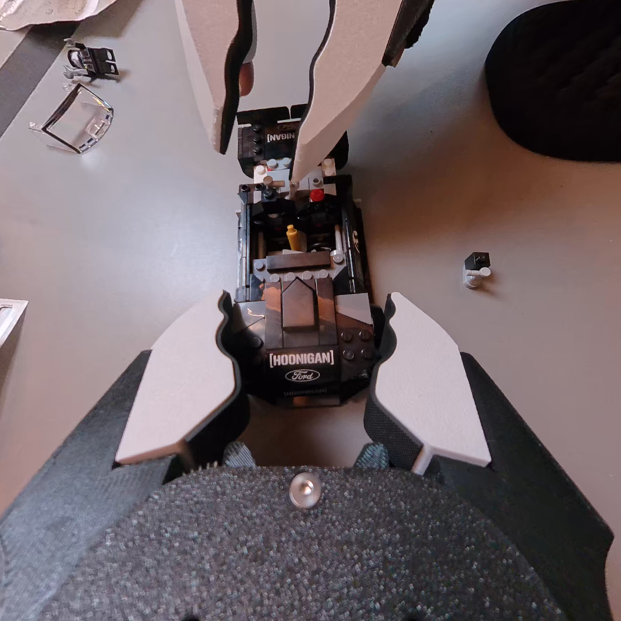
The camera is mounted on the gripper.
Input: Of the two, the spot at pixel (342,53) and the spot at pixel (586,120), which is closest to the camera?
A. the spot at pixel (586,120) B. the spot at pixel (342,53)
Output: B.
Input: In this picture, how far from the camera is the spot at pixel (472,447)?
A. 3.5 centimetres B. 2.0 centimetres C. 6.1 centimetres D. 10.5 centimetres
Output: C.
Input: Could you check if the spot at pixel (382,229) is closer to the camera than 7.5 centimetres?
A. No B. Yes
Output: A.
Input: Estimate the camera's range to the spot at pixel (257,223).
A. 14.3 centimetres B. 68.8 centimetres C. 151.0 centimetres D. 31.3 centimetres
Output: A.
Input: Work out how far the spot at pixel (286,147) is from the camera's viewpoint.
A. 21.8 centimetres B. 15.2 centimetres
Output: B.
